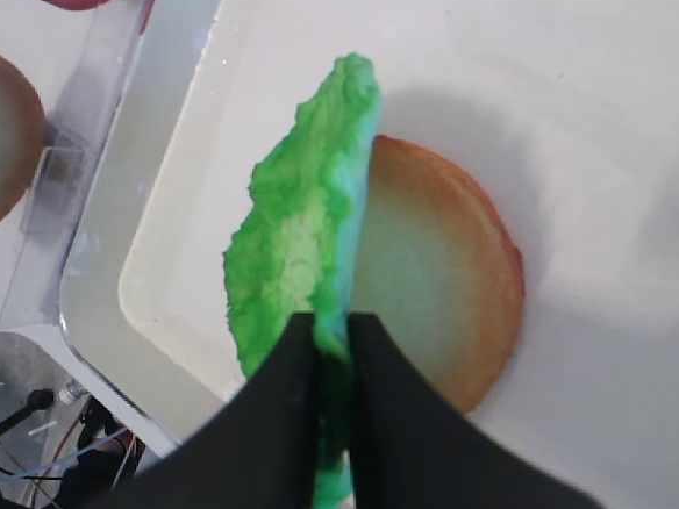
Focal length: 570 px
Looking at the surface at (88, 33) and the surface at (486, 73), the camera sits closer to the surface at (486, 73).
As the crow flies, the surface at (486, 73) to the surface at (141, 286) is eighteen centimetres.
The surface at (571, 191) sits seventeen centimetres from the camera.
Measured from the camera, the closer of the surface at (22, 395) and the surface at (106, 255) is the surface at (106, 255).
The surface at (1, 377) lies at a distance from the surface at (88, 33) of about one hundred seventy centimetres.
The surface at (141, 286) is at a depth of twenty-six centimetres.
